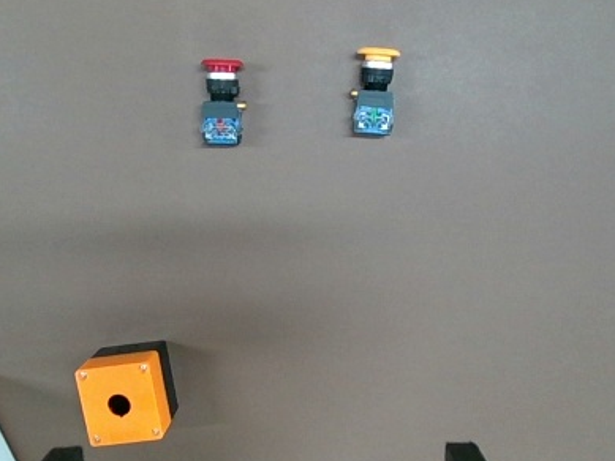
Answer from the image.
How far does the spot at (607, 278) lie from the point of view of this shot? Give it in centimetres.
~59.8 cm
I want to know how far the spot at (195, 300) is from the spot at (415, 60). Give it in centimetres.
~31.6 cm
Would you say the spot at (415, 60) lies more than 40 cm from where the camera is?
Yes
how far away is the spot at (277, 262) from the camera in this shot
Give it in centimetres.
~60.6 cm
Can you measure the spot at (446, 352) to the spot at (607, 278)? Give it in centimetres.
~17.3 cm
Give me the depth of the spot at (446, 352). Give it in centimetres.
~61.6 cm
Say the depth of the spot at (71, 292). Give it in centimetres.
~61.7 cm
